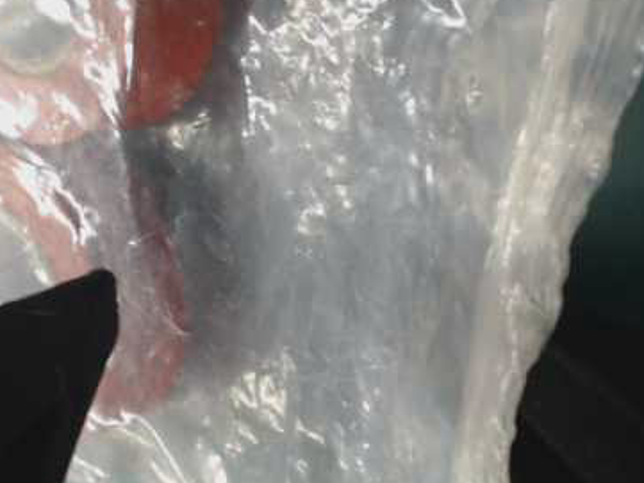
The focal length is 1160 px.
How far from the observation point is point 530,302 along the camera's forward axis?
0.442 feet

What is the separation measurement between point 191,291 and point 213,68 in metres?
0.04

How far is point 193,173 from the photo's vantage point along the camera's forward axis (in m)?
0.18

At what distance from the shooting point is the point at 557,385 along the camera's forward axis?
12.1cm

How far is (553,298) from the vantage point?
0.437 ft

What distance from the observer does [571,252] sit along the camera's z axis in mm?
150

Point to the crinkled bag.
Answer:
(350, 155)

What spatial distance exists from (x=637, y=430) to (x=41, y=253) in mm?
127

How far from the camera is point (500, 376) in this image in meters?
0.14

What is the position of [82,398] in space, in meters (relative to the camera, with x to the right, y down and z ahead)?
(-0.031, 0.020, 0.151)

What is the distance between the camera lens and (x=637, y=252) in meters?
0.14

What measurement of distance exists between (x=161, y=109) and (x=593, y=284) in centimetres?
7.1

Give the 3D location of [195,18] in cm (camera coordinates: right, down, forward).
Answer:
(-1.9, -3.3, 17.2)

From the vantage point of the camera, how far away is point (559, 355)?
119 millimetres
